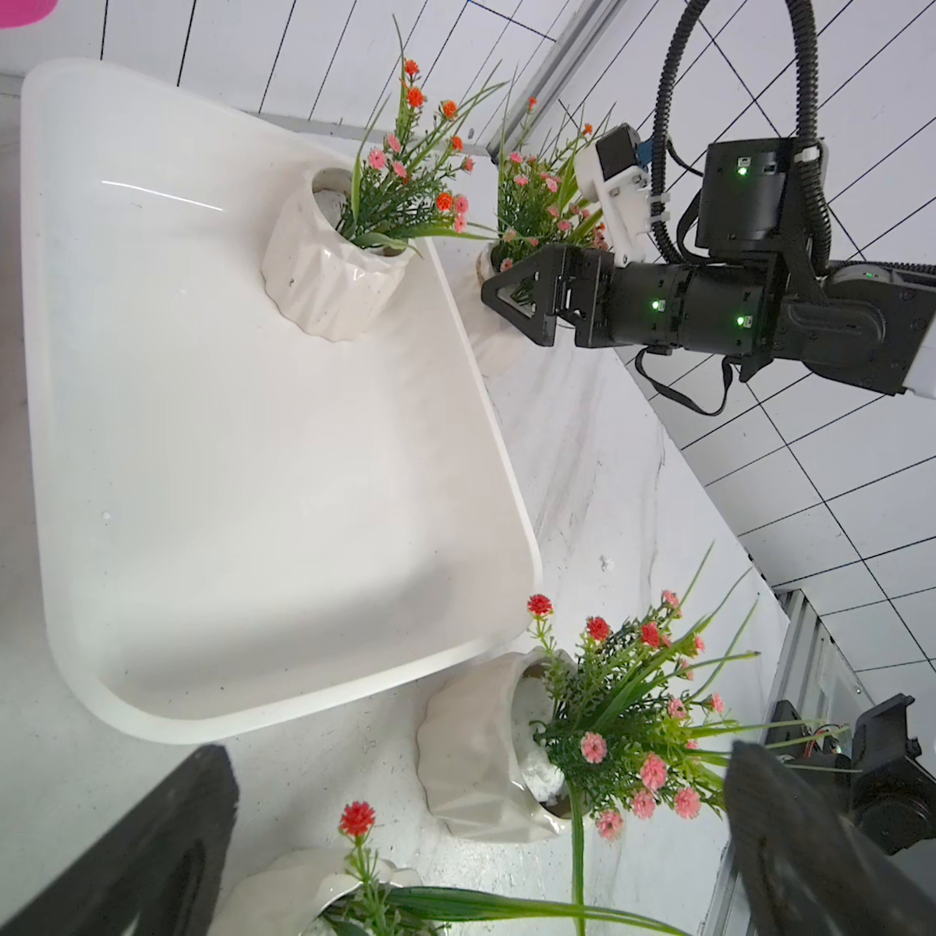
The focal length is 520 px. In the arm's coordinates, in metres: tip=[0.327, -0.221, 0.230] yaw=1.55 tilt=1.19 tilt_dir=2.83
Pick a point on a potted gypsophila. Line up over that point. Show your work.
Potted gypsophila: at (326, 891)
Going straight down, the gripper lands at: (190, 828)
Error right in the image ≈ 0.034 m
Error up in the image ≈ -0.020 m
Image right, in the arm's axes = (cos(yaw), sin(yaw)) = (cos(1.55), sin(1.55)) = (0.021, 1.000)
Image up, in the arm's axes = (-sin(yaw), cos(yaw)) = (-1.000, 0.021)
Move = error right × image right + error up × image up = 0.034 × (0.021, 1.000) + (-0.020) × (-1.000, 0.021) = (0.021, 0.034) m
Goal = tip + move = (0.327, -0.221) + (0.021, 0.034) = (0.348, -0.187) m
Length of the move = √(0.021² + 0.034²) = 0.040 m
Already lined up (within 0.02 m)? 0.040 ≥ 0.02, so no
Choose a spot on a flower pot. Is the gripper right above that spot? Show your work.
Flower pot: at (331, 284)
Going straight down, the gripper lands at: (190, 828)
Error right in the image ≈ -0.007 m, ignoring height (the point only appears right of the landing spot because of the viewpoint)
Error up in the image ≈ 0.292 m
Image right, in the arm's axes = (cos(yaw), sin(yaw)) = (cos(1.55), sin(1.55)) = (0.021, 1.000)
Image up, in the arm's axes = (-sin(yaw), cos(yaw)) = (-1.000, 0.021)
Move = error right × image right + error up × image up = -0.007 × (0.021, 1.000) + 0.292 × (-1.000, 0.021) = (-0.292, -0.001) m
Goal = tip + move = (0.327, -0.221) + (-0.292, -0.001) = (0.035, -0.222) m
Length of the move = √((-0.292)² + (-0.001)²) = 0.292 m
Lined up (within 0.02 m)? 0.292 ≥ 0.02, so no
